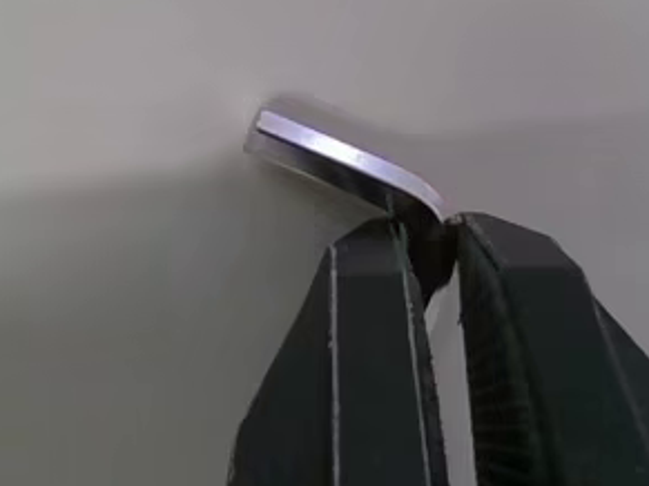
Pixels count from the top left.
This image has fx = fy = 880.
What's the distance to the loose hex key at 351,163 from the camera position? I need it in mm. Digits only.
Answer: 107
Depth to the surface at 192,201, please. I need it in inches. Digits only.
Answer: 4.1
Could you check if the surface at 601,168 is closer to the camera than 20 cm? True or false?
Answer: true
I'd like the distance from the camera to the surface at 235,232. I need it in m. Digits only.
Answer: 0.105
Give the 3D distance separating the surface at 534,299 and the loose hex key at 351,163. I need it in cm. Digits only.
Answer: 3.8
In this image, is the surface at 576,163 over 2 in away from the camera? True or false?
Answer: true
